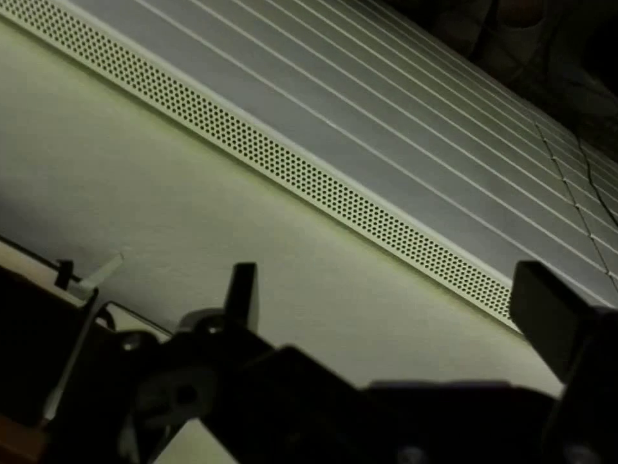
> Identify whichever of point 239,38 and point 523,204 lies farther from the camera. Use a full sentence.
For point 239,38 versus point 523,204, the deeper object is point 523,204.
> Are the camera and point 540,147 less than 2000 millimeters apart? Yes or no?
Yes.
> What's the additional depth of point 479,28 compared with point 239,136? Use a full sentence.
The range offset of point 479,28 beyond point 239,136 is 636 millimeters.
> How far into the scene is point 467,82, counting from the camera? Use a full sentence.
The image puts point 467,82 at a depth of 878 millimeters.
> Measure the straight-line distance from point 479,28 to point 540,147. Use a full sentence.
distance from point 479,28 to point 540,147 is roughly 345 millimeters
